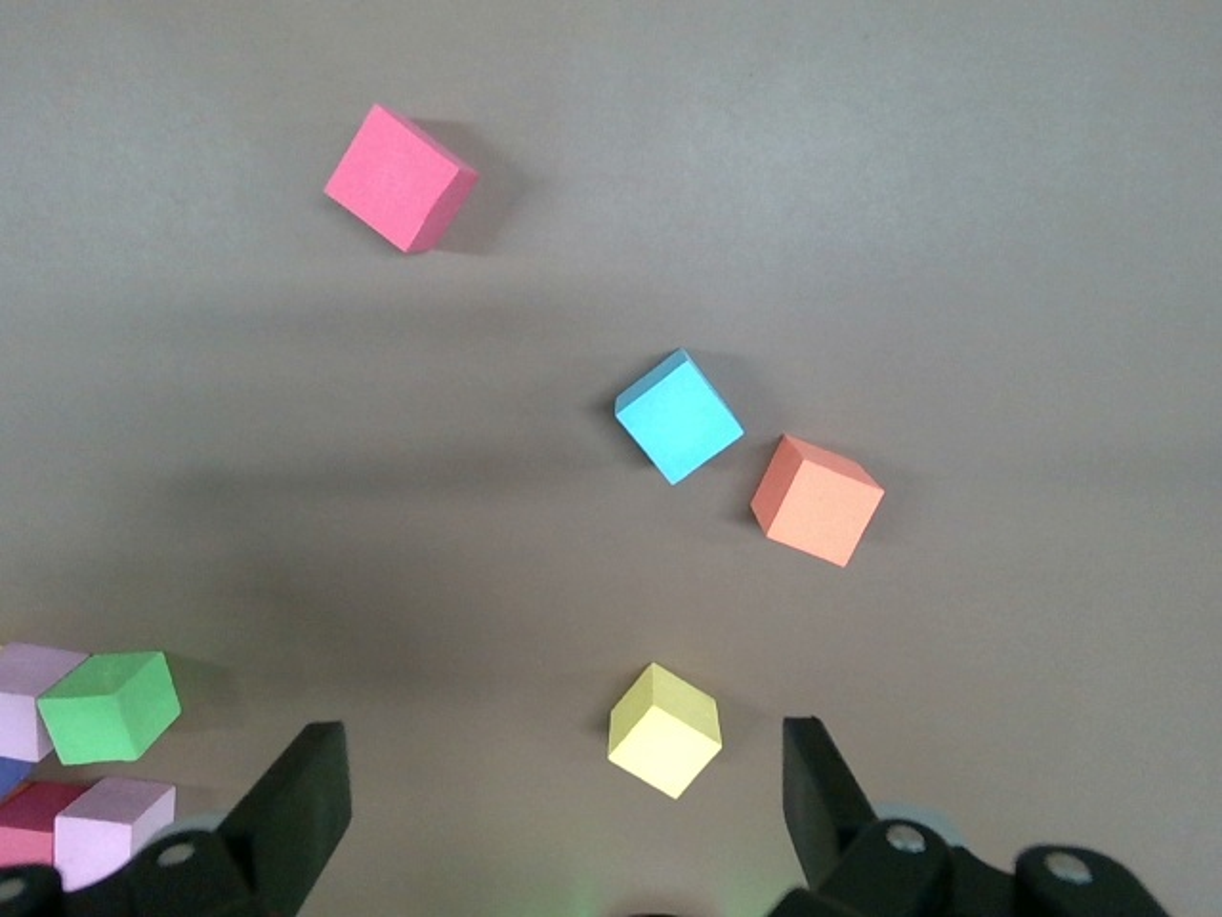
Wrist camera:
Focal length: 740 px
Q: In this photo, which edge of the yellow block at (663, 725) faces toward the pink block at (396, 176): right or left?
a. right
b. left
A: b
Q: To help someone find the yellow block at (663, 725), should I tell them to look right of the pink block at (396, 176) in the image?
a. yes
b. no
A: a
